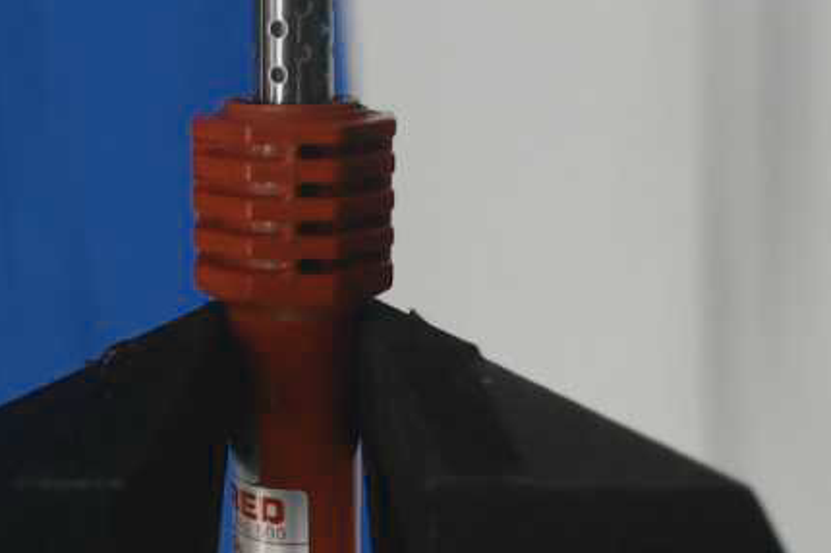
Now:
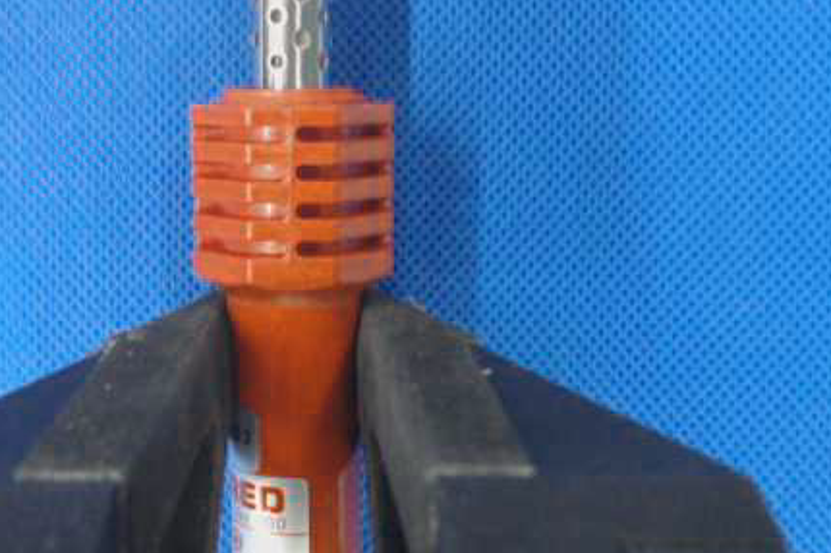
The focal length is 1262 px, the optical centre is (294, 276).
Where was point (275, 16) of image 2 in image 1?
moved
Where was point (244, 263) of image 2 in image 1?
moved
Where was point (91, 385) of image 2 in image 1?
on the gripper
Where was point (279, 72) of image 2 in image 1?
moved
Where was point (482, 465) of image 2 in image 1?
on the gripper
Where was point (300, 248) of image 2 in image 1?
moved
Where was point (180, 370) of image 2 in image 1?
on the gripper
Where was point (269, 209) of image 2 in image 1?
moved
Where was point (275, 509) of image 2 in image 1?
moved
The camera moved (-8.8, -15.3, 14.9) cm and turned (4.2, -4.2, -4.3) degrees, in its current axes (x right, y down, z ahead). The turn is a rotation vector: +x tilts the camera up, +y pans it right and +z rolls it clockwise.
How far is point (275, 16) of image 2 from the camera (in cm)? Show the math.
Match in image 1: it moved, so can't triangulate
Estimated depth ≈ 14.6 cm
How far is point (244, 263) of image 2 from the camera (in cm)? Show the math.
Match in image 1: it moved, so can't triangulate
Estimated depth ≈ 14.2 cm
